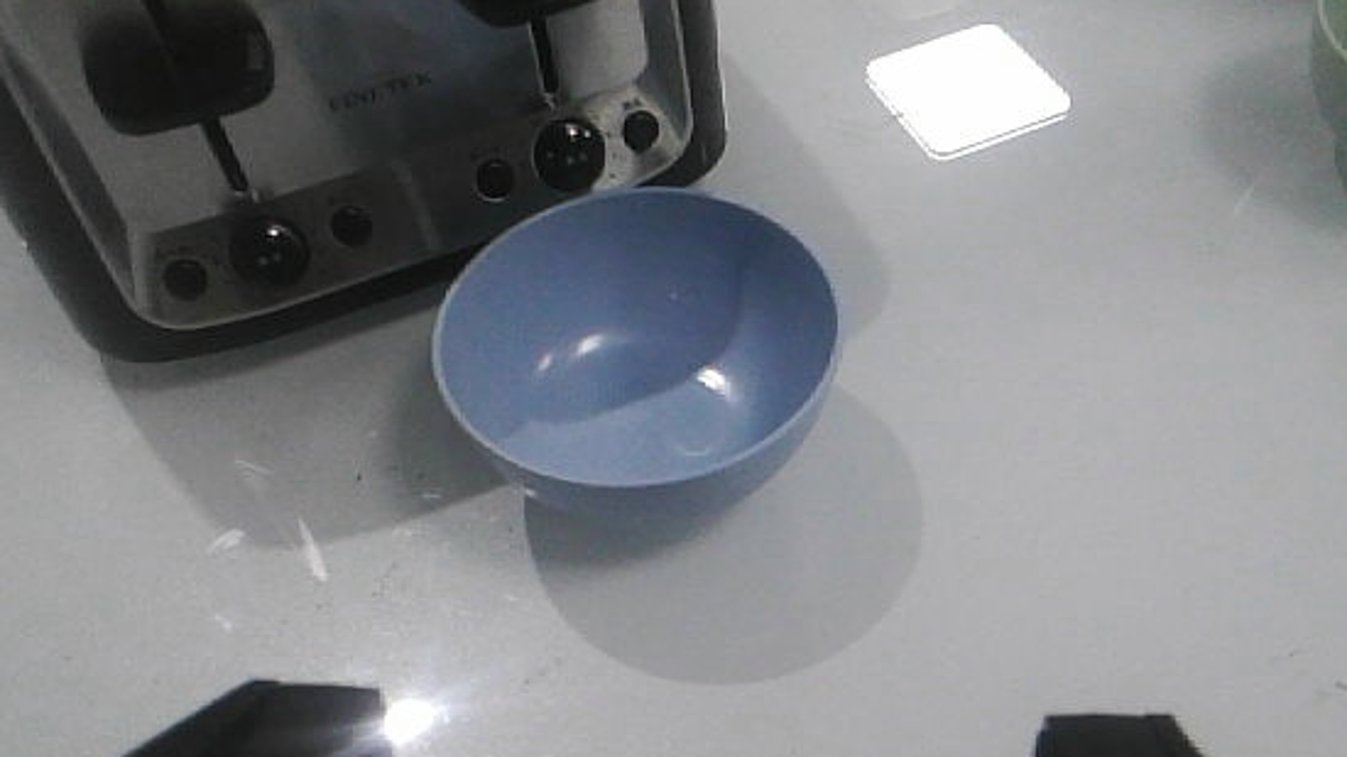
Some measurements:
[request] The blue bowl: how wide? Tell me briefly.
[reply] The breadth of the blue bowl is about 13.0 centimetres.
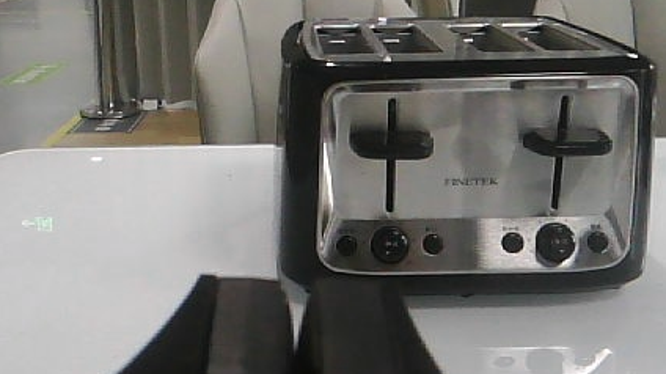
[request] The toaster: how wide? Tell me briefly.
[reply] The breadth of the toaster is about 25.2 centimetres.
